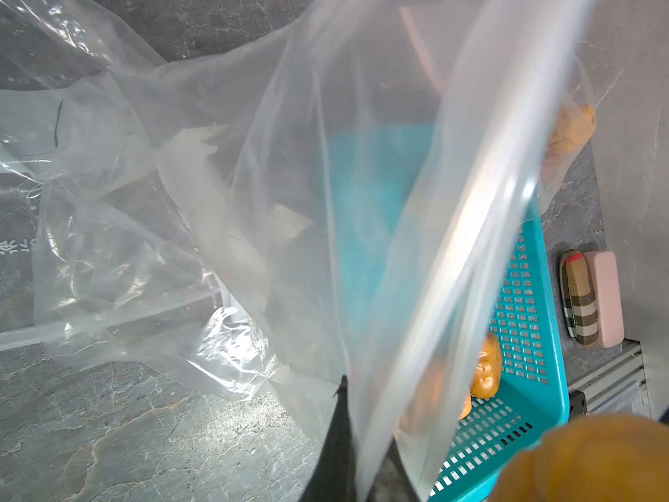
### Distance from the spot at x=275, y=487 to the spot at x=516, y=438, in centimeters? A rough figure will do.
Close to 27 centimeters.

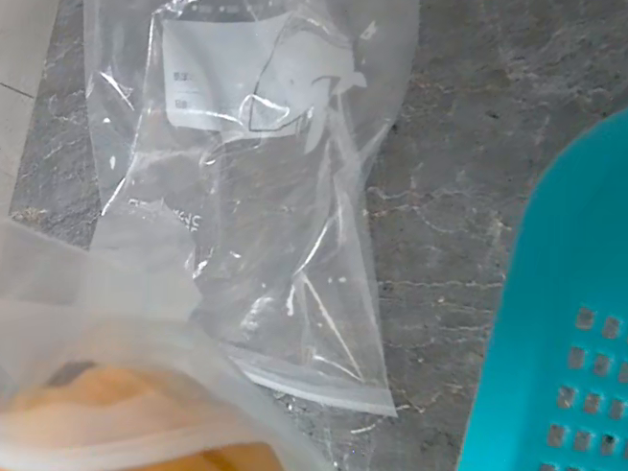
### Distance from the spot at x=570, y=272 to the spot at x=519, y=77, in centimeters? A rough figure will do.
Close to 14 centimeters.

